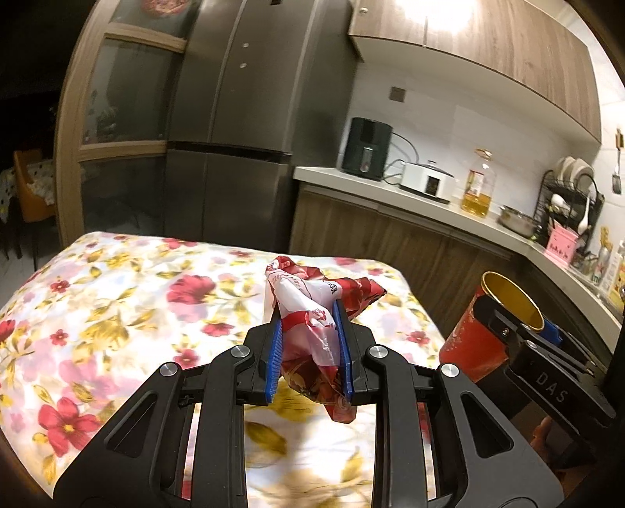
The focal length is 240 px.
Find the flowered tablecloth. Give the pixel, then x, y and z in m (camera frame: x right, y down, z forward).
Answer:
[117, 313], at (-0.248, 0.083, 0.225)

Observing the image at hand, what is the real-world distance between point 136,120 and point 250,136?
0.695m

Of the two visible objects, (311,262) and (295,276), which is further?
(311,262)

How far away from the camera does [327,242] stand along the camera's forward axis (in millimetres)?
949

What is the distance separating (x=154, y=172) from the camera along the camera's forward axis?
104.7 cm

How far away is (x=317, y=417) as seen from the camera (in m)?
0.183

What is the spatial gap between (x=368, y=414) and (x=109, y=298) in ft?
1.165

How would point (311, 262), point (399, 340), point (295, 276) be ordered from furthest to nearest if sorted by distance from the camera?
point (311, 262), point (399, 340), point (295, 276)

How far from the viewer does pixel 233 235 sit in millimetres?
944

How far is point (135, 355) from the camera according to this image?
0.185 m

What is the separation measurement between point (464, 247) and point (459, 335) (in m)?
0.754

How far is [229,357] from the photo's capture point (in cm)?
7.0

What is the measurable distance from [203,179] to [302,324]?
100.8 cm

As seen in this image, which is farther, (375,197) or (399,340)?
(375,197)

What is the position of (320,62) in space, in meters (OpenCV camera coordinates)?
(0.044, -0.741, 0.733)

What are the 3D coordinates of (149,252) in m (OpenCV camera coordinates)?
(-0.306, 0.007, 0.382)

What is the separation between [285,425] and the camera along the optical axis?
17.2 cm

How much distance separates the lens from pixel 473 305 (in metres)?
0.134

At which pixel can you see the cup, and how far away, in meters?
(473, 346), 0.133 meters
